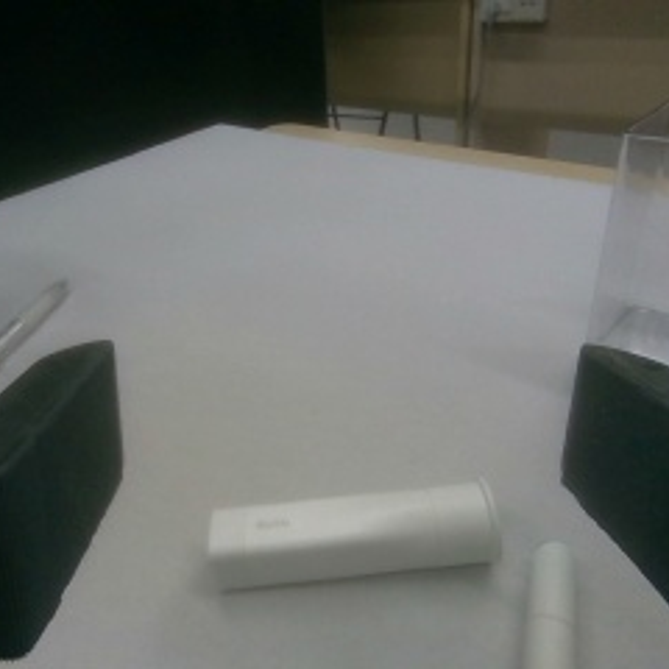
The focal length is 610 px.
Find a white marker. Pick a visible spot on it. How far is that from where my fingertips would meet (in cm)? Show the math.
Where the fingertips would meet: at (334, 370), depth ≈ 11.2 cm
White marker: at (550, 575), depth ≈ 17.6 cm
Forward = object depth - fingertip depth = 17.6 - 11.2 = 6.4 cm
Right of the fingertips ≈ 6.8 cm
Down from the fingertips ≈ 6.4 cm
Straight-line distance = √(forward² + right² + down²) = √(6.4² + 6.8² + 6.4²) = 11.3 cm
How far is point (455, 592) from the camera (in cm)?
18.7
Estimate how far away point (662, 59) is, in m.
1.461
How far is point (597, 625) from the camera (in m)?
0.173
